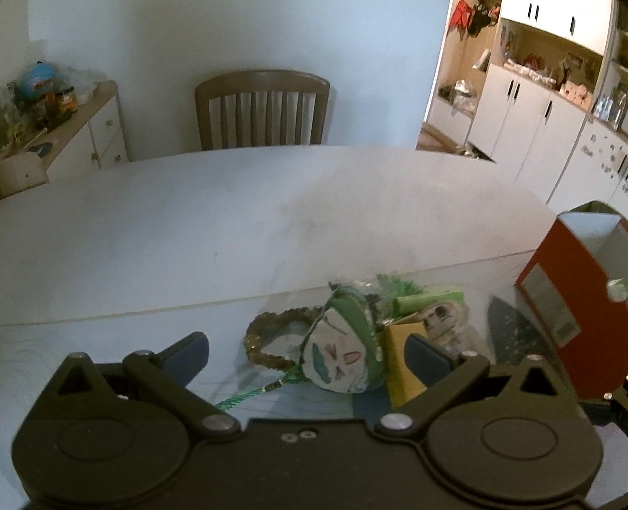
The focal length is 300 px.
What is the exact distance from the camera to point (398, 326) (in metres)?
0.21

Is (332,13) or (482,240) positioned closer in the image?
(482,240)

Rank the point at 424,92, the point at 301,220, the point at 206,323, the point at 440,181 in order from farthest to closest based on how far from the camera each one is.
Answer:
the point at 424,92 → the point at 440,181 → the point at 301,220 → the point at 206,323

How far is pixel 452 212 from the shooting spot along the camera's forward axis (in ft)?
1.29

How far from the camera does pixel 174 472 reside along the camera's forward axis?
4.0cm

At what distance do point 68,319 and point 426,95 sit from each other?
1363mm

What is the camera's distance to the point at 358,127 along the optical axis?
1157 mm

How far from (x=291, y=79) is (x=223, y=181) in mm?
655

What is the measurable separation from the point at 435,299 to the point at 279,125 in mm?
889

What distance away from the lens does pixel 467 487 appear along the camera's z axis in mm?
36

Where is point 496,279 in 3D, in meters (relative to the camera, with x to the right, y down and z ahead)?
(0.215, 0.027, 0.309)

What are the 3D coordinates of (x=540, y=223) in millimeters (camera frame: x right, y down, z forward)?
(402, -61, 425)

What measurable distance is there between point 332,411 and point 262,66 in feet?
3.40

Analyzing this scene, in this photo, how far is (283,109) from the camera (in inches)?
36.40

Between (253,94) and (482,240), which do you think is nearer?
(482,240)

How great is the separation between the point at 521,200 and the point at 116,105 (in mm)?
1130

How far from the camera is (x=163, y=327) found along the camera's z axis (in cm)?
22.6

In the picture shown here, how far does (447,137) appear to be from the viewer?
2.46m

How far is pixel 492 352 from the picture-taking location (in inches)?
9.44

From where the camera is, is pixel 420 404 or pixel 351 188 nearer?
pixel 420 404

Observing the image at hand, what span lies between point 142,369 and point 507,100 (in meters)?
2.52

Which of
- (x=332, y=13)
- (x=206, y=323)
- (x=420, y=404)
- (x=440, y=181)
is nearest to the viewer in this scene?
(x=420, y=404)

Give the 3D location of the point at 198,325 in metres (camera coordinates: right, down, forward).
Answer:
(-0.095, 0.057, 0.233)
